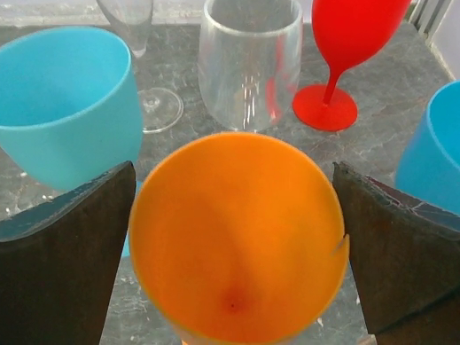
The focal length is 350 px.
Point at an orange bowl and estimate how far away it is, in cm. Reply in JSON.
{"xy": [237, 229], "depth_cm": 17.6}
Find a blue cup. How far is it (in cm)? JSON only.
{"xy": [52, 96], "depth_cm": 22.6}
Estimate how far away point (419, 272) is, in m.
0.080
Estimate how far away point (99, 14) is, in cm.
49.6
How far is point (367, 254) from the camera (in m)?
0.111
